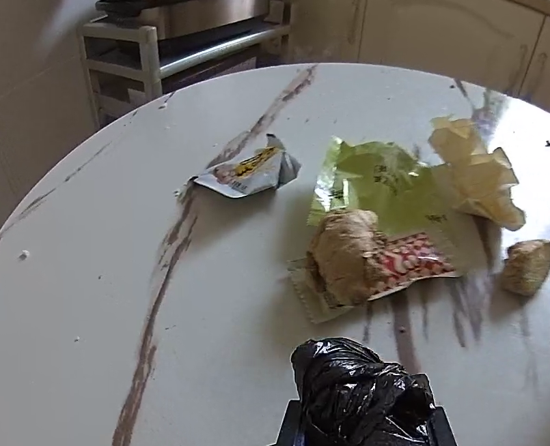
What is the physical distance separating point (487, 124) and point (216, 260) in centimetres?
27.6

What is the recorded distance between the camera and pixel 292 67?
1.435ft

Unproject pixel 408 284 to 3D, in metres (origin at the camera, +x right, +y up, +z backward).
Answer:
(0.063, -0.028, -0.199)

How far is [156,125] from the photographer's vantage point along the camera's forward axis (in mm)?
345

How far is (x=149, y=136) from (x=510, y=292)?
0.913 ft

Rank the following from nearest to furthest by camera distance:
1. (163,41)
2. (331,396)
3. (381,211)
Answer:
(331,396) → (381,211) → (163,41)

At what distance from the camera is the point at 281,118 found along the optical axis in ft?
1.137

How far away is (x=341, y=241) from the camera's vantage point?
0.201 metres

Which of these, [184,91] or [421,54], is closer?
[184,91]

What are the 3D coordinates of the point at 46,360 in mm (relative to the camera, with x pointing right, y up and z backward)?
(-112, -58, -180)

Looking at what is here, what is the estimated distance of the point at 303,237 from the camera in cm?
23.7

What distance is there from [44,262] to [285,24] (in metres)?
0.937

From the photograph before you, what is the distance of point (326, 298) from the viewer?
203 millimetres

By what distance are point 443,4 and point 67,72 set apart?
0.845m

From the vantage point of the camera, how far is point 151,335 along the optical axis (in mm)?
190

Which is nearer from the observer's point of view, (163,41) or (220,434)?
(220,434)

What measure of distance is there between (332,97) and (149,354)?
0.279m

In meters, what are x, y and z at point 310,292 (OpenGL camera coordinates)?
(0.017, -0.033, -0.207)

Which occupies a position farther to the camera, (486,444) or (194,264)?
(194,264)

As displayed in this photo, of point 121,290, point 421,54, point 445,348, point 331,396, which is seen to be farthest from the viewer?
point 421,54

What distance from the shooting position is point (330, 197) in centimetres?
24.0

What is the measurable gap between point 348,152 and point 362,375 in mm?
179

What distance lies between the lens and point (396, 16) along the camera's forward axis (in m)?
0.941
